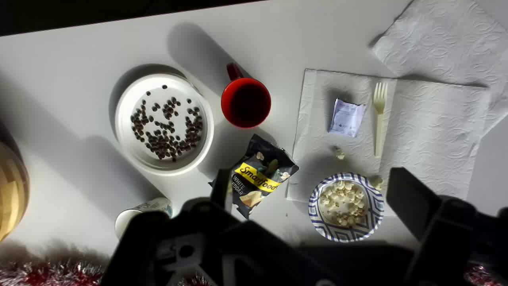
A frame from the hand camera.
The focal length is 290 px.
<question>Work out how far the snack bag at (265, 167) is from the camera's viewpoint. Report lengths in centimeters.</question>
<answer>58.1 centimeters</answer>
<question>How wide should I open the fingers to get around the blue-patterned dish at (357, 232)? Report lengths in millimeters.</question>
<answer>146 millimeters</answer>
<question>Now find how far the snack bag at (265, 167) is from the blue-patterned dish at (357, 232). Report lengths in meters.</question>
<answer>0.234 meters</answer>
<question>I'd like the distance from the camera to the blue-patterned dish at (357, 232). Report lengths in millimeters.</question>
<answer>599 millimeters</answer>
